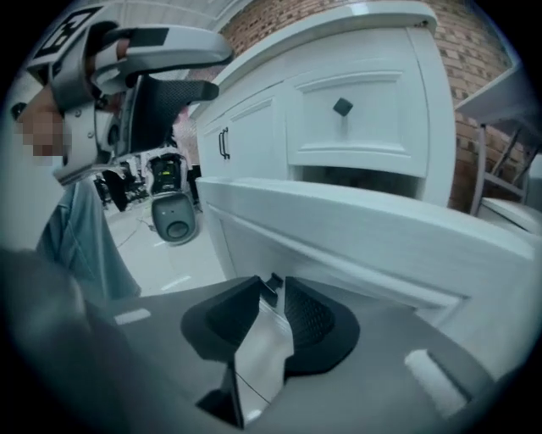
Less than 13 centimeters from the camera: is that where the spot at (300, 240) is? Yes
Along the viewing direction, how far away is the spot at (178, 150), in cm? Leave out the unit. 88.2
Find the depth of the spot at (290, 169). [cm] Leave out the unit. 31.9
Can you tell how far the spot at (177, 157) is from the camera, in cm? Leave out the unit. 85.8
What depth would a depth sensor at the camera report for the spot at (263, 154), in cm? Leave out the unit. 35.1
Judging from the image, how far is the spot at (263, 154) from the spot at (300, 240), in cm? Leave out the unit. 32.9
Estimate the camera's range to the spot at (166, 266). [cm] Leave out the unit. 56.7
